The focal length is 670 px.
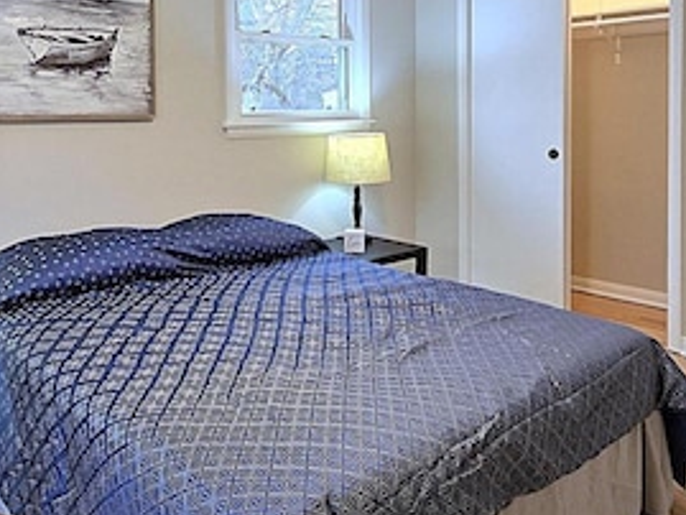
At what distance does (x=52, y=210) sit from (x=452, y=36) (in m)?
2.60

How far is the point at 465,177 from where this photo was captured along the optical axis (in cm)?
424

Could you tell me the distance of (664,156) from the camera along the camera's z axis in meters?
4.26

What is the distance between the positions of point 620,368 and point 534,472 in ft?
1.57

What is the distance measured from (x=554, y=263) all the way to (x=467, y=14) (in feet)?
5.20

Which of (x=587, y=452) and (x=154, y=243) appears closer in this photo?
(x=587, y=452)

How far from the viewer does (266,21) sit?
3.48 metres

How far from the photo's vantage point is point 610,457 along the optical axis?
2.00 metres

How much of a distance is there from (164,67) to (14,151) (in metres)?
0.78

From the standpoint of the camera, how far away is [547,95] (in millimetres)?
3746

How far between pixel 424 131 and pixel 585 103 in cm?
120

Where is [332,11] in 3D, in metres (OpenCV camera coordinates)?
(-0.06, -1.50, 3.83)

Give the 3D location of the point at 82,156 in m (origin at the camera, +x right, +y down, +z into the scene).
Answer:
(-1.16, -0.46, 2.88)

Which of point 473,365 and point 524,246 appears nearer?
point 473,365

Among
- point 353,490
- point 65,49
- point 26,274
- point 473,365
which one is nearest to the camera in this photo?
point 353,490

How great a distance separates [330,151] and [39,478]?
7.61 ft

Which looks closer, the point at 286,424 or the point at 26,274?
the point at 286,424

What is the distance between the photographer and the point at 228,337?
199 cm

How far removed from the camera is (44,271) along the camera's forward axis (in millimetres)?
2315

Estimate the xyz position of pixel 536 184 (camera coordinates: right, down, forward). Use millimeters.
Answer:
(1120, -460, 3923)

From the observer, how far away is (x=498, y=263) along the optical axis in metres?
4.22

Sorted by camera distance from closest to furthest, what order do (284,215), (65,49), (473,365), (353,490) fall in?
(353,490), (473,365), (65,49), (284,215)

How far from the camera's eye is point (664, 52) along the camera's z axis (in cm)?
412
